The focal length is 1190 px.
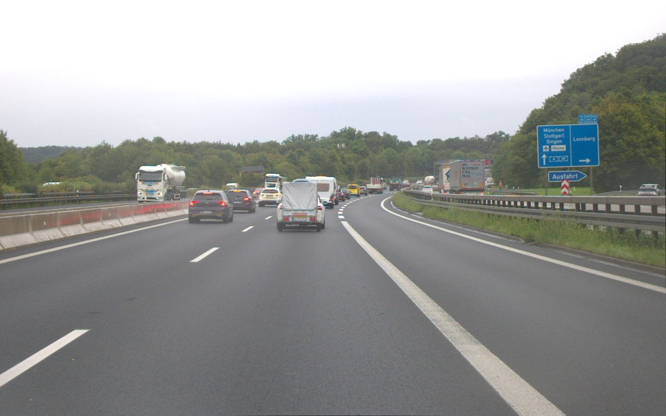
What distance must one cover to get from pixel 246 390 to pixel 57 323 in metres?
5.17

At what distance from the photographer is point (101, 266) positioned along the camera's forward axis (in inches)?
904

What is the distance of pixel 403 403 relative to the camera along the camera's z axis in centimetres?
861

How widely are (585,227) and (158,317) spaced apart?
19.3 m

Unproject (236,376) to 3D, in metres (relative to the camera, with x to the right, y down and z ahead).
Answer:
(-0.76, 1.39, 9.60)

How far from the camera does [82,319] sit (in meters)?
14.0

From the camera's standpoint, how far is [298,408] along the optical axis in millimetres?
8258

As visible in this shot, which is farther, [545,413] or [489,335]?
[489,335]

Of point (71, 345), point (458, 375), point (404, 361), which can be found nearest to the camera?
point (458, 375)

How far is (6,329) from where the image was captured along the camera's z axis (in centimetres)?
1286

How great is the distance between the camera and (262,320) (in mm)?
13711

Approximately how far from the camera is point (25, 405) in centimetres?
839

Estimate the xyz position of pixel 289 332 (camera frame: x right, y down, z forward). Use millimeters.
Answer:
(-432, 1351, 12518)

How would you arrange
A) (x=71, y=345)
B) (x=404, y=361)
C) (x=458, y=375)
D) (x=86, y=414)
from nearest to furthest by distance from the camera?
1. (x=86, y=414)
2. (x=458, y=375)
3. (x=404, y=361)
4. (x=71, y=345)

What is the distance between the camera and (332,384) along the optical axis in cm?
929

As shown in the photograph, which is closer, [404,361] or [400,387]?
[400,387]

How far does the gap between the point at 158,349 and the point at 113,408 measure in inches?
120

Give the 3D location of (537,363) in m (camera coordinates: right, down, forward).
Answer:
(1.83, 1.41, 10.55)

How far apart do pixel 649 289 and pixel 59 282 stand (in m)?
9.34

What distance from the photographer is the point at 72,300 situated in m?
15.9

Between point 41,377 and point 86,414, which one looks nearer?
point 86,414

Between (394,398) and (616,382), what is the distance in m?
1.98

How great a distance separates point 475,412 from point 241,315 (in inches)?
251
